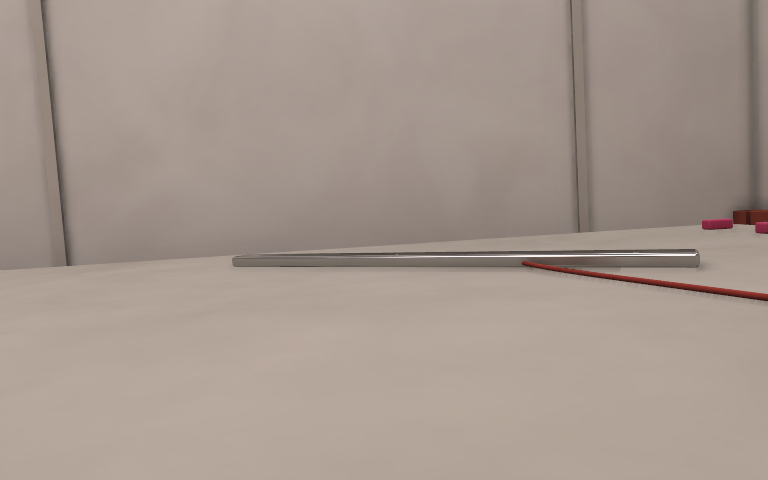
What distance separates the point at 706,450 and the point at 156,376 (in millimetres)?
288

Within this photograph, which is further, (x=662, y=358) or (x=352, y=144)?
(x=352, y=144)

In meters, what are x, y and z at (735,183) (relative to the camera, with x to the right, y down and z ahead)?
(0.925, -0.149, 1.466)

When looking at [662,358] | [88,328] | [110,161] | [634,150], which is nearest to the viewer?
[662,358]

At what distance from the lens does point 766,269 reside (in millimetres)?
598

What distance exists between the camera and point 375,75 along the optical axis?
138.2 centimetres

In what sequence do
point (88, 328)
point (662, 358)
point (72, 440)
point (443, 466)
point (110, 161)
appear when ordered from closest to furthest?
point (443, 466), point (72, 440), point (662, 358), point (88, 328), point (110, 161)

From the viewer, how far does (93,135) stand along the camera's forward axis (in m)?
1.343

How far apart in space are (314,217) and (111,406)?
1.115m

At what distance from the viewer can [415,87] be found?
4.562ft

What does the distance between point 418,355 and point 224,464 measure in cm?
15.8

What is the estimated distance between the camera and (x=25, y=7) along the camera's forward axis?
4.309 ft

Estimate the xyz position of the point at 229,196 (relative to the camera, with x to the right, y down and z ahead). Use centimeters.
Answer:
(-38.1, -10.7, 137.5)

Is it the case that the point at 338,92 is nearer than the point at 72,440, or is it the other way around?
the point at 72,440

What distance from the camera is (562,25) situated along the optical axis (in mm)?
1407

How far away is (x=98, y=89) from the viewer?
133.7 cm

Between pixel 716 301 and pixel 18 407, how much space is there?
0.492m

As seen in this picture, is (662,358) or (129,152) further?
(129,152)

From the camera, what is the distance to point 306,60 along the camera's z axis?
1.367m

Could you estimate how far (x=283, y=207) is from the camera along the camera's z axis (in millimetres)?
1386

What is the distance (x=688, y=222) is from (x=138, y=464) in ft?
5.054

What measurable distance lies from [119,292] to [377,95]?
85.3 cm

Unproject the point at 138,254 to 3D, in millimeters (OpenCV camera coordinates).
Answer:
(-603, 36, 1368)
